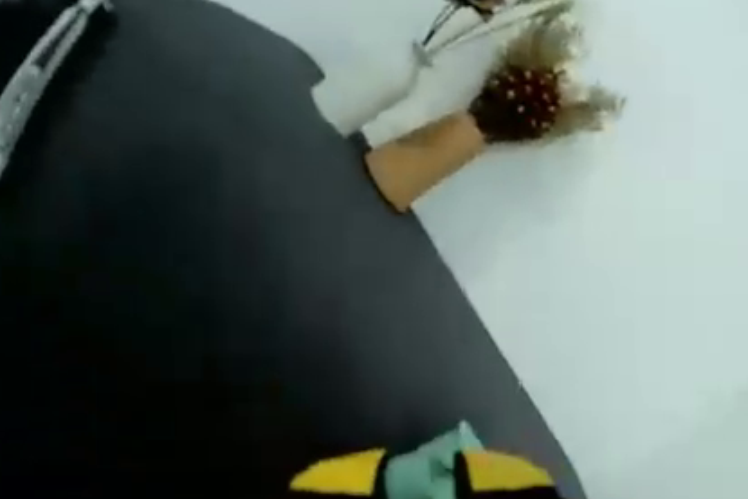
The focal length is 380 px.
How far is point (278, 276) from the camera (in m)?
0.166
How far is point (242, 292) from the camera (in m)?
0.135
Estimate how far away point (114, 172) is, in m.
0.092
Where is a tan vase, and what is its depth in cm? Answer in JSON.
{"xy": [408, 166], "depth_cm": 44.2}
